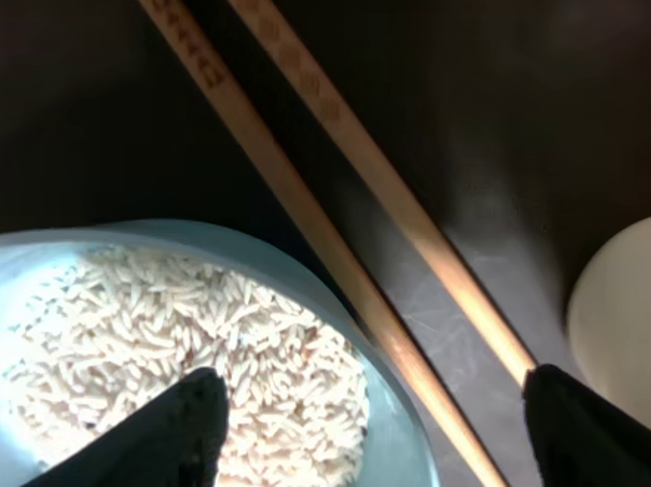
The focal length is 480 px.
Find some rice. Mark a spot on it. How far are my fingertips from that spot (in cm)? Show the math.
Where the fingertips would meet: pixel (365, 391), depth ≈ 9.5 cm
Rice: pixel (139, 316), depth ≈ 11.8 cm
Ahead = object depth − fingertip depth = 11.8 − 9.5 = 2.3 cm
Right of the fingertips ≈ -5.6 cm
Down from the fingertips ≈ -1.0 cm
Straight-line distance = √(ahead² + right² + down²) = √(2.3² + (-5.6)² + (-1.0)²) = 6.1 cm
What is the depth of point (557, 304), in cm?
13.6
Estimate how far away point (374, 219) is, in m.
0.12
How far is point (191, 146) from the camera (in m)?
0.12
